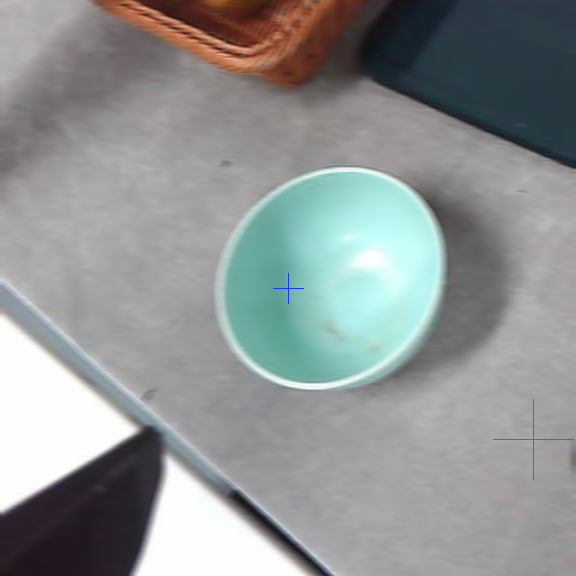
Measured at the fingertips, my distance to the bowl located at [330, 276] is 278 mm.
